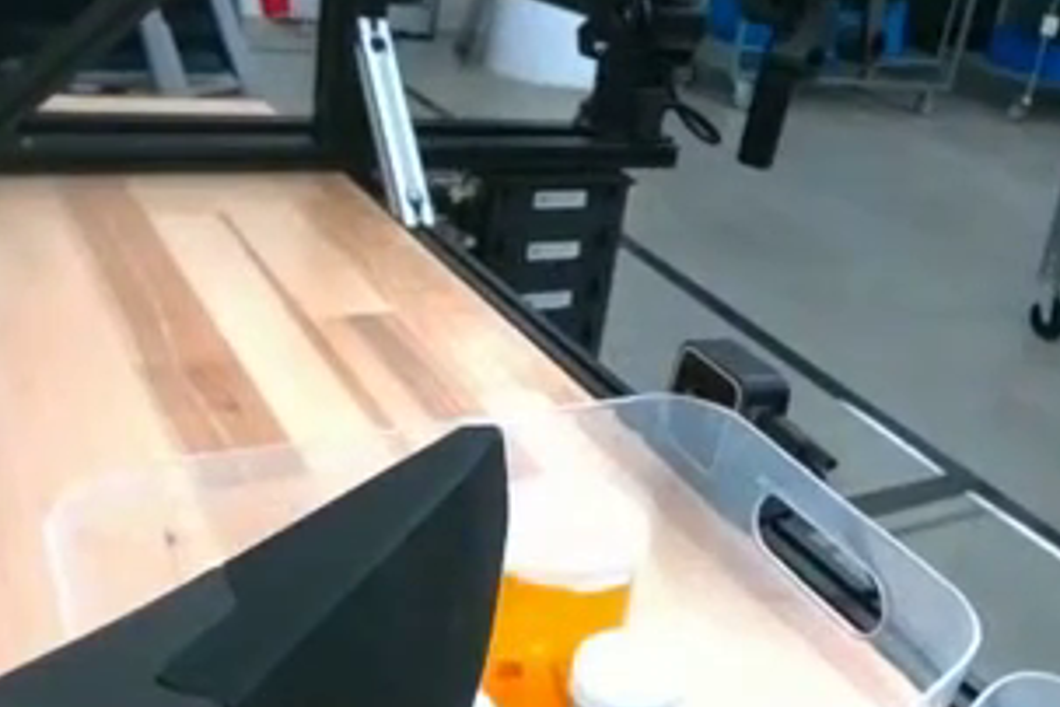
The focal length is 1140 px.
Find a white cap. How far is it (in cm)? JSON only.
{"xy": [627, 694], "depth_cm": 27.4}
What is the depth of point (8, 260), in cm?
56.2
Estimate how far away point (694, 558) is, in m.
0.426
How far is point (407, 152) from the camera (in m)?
0.758
